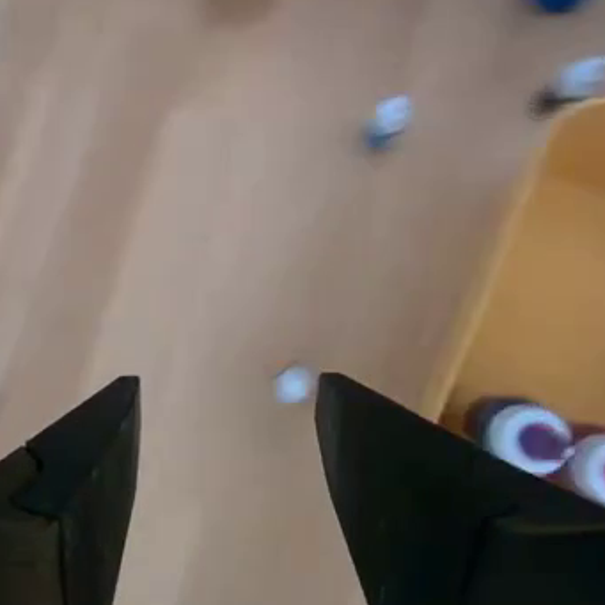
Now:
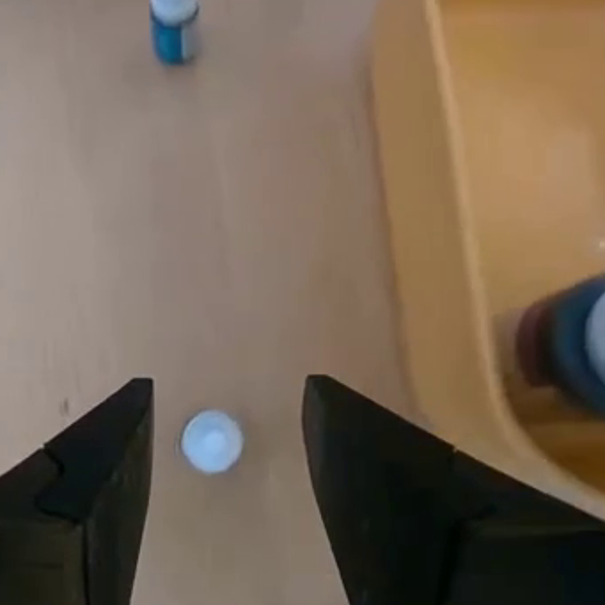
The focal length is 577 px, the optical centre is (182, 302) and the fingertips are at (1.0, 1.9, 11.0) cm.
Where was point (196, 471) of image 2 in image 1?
[279, 401]
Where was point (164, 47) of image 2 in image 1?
[369, 141]
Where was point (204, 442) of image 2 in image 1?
[288, 384]
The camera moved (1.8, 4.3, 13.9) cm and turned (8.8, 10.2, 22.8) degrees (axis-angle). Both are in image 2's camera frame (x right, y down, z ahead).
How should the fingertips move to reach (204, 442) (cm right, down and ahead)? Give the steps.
Same point in image 1: (288, 384)
Lens distortion: too large to triangulate
Depth ≈ 16.3 cm
Right of the camera = (x - centre x) × depth / focal length = (204 - 182) × 16.3 / 577 = 0.6 cm
Down from the camera = (y - centre y) × depth / focal length = (442 - 302) × 16.3 / 577 = 4.0 cm
From the fingertips = (right, down, depth) - fingertips = (0.6, 4.0, 16.3) - (1.0, 1.9, 11.0) = (-0.4, 2.1, 5.3) cm
Is that point where the fingertips would close? no
